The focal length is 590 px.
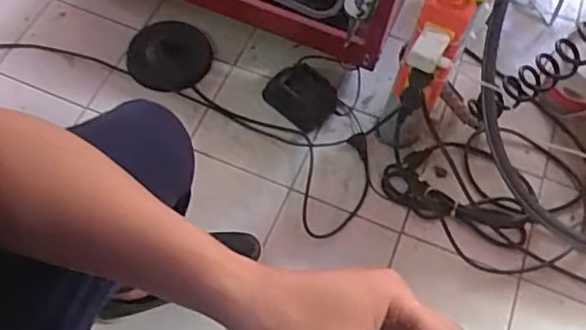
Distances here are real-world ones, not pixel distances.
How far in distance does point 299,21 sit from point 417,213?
380 mm

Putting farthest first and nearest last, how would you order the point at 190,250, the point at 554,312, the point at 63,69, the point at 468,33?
the point at 63,69
the point at 554,312
the point at 468,33
the point at 190,250

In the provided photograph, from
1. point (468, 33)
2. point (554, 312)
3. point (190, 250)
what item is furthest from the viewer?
point (554, 312)

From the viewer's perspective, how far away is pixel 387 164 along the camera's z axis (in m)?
1.02

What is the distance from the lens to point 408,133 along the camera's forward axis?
102.2 cm

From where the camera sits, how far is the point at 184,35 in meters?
1.05

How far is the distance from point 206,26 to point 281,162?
30.0cm

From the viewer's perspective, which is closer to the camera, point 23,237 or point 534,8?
point 23,237

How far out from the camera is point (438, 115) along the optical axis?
1.07 metres

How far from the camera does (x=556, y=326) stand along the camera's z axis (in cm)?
92.0

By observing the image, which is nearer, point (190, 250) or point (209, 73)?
point (190, 250)

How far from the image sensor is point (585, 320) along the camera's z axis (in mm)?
926

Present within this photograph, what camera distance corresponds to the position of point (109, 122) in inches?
18.84

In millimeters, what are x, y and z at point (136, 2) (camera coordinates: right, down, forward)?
(-294, -304, 1098)

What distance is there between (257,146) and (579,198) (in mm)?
557

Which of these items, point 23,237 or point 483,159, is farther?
point 483,159

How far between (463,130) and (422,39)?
371 mm

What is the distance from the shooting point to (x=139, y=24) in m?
1.10

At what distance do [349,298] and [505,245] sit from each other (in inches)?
28.77

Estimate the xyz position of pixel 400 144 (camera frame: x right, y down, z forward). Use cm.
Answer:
(18.9, -3.6, 103.4)

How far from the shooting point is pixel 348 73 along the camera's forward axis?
1.09m

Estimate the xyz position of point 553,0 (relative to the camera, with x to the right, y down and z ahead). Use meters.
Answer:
(0.519, -0.327, 1.181)

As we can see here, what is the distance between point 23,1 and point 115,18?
0.552 feet
